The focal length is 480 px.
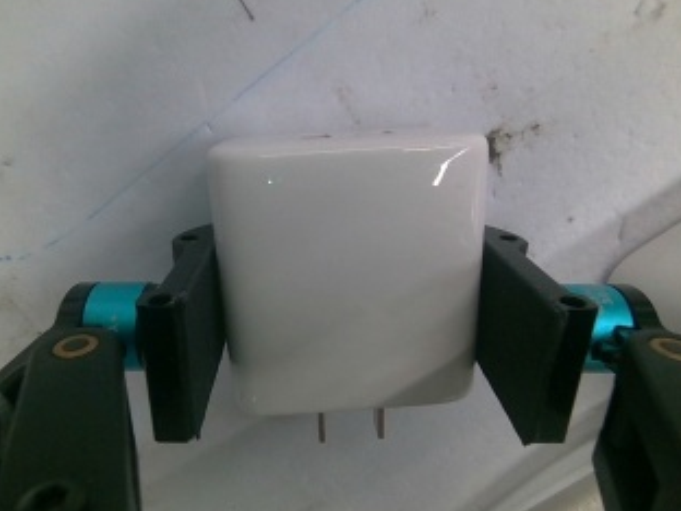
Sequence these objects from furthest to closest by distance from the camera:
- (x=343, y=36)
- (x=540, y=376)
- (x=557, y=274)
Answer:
(x=557, y=274) > (x=343, y=36) > (x=540, y=376)

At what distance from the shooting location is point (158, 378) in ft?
0.217

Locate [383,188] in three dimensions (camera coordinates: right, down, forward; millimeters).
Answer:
(6, -10, 72)

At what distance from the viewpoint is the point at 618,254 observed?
0.114 m

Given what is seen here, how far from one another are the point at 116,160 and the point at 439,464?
0.109 metres

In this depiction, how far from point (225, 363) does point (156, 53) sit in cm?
6.7

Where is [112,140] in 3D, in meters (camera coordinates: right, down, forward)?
(-0.047, -0.024, 0.094)

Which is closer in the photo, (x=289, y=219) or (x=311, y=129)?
(x=289, y=219)

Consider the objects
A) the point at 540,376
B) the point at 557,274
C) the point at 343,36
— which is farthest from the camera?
the point at 557,274

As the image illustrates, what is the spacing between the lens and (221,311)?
8.1cm

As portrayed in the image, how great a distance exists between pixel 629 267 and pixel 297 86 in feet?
0.274

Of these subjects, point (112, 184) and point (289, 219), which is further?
point (112, 184)

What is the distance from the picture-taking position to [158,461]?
11.8 cm

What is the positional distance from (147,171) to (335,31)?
0.048 m

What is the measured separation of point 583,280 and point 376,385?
62 mm

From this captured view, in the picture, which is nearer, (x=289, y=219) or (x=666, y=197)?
(x=289, y=219)

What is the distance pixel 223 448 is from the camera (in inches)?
4.68

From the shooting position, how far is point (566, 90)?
0.333 feet

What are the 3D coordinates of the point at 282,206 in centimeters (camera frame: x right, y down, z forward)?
(-0.9, -0.8, 7.2)

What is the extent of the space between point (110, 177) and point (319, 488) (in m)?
0.094

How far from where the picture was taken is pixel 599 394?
11.2 cm

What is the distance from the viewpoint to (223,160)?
0.070 m

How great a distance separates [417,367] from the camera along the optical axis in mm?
83
